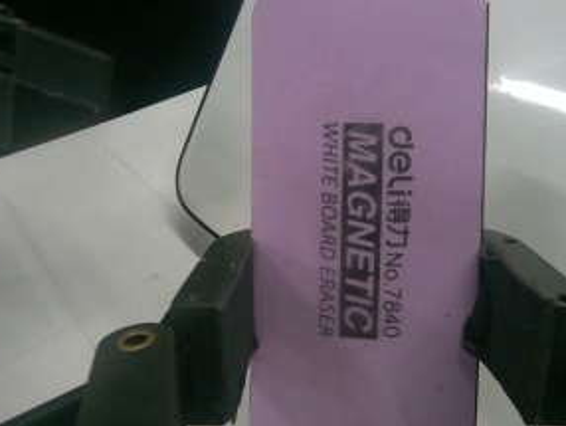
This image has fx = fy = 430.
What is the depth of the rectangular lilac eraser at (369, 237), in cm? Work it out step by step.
Actual span: about 4.8 cm
Edges: (254, 236), (479, 238)
Span in the image = sqrt((479 - 254)^2 + (238 - 236)^2) = 225 px
Distance from the camera = focal length * actual span / span in the image = 430 * 4.8 / 225 = 9.2 cm
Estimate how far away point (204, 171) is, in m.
0.274
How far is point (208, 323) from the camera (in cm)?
6.3
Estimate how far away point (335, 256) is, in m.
0.086
